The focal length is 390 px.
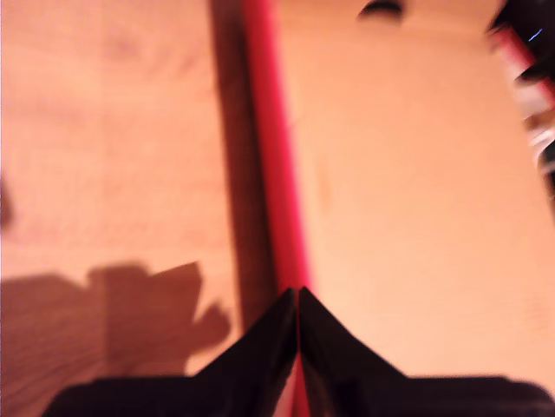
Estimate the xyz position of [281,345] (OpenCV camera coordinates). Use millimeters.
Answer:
(-1, 31, 94)

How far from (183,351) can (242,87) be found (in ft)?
0.420

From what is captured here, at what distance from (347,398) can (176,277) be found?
0.367ft

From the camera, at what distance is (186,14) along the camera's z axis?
7.29 inches

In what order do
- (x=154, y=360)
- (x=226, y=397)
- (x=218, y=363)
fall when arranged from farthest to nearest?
(x=154, y=360)
(x=218, y=363)
(x=226, y=397)

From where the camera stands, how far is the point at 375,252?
19.8cm

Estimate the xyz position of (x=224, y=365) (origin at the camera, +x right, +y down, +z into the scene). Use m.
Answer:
(-0.013, 0.032, 0.083)

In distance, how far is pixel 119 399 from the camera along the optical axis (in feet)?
0.179

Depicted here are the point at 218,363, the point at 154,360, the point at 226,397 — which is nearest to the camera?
the point at 226,397

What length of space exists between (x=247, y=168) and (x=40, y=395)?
12.1 centimetres

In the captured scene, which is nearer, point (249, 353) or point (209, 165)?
point (249, 353)

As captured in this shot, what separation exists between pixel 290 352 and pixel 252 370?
2.6cm

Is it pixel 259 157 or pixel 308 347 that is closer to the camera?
pixel 308 347

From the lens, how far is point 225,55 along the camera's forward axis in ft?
0.644

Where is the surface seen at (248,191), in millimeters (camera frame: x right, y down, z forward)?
(-19, -12, 191)

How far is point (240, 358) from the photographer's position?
0.086 m

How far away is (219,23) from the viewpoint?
0.197 m

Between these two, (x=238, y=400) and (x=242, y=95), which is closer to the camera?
(x=238, y=400)

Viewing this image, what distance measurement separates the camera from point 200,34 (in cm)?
18.8

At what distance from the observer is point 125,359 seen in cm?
14.4

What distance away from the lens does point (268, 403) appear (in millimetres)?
79

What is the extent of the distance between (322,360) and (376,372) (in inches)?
0.48

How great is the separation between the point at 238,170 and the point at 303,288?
0.083 metres
